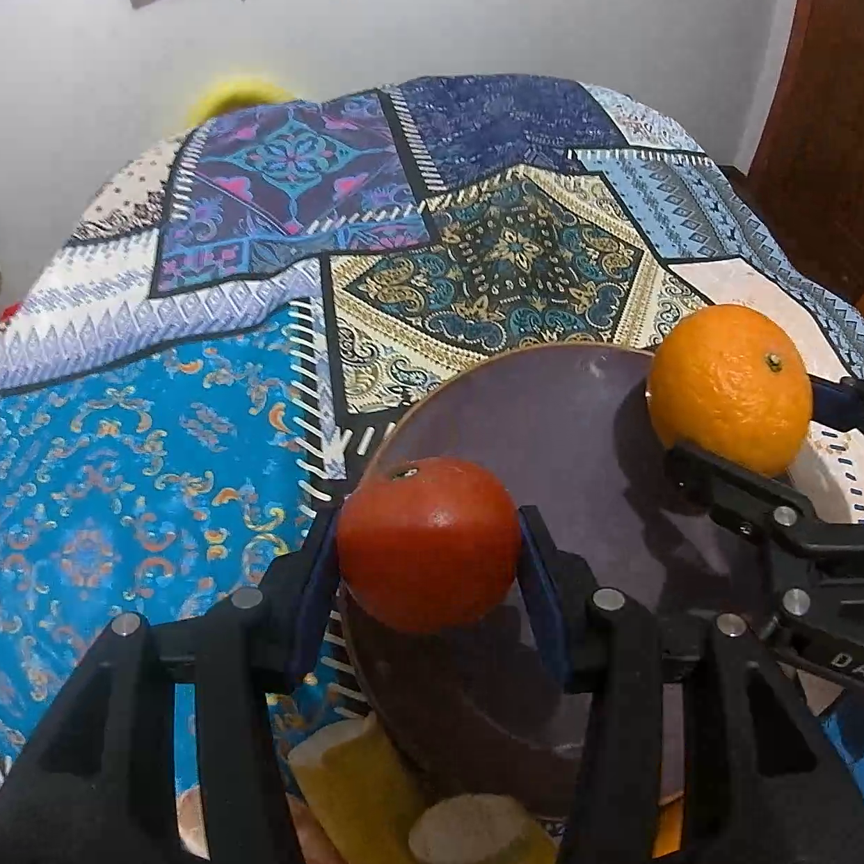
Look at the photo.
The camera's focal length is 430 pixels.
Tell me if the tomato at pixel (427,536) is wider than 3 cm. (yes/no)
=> yes
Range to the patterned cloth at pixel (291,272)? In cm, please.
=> 24.9 cm
